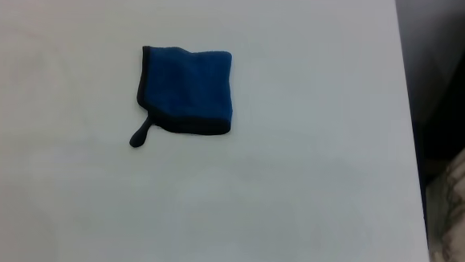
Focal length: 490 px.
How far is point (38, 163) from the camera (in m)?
0.547
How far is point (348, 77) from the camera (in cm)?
60.4
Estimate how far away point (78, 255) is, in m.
0.497
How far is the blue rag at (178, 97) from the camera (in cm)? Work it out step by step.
Physical size: about 11.1 cm
Opposite edges: (137, 96), (230, 99)
Size in the image = sqrt((230 - 137)^2 + (99 - 96)^2) = 93 px
Distance from the camera = focal length * physical size / size in the image = 490 * 11.1 / 93 = 58.5 cm
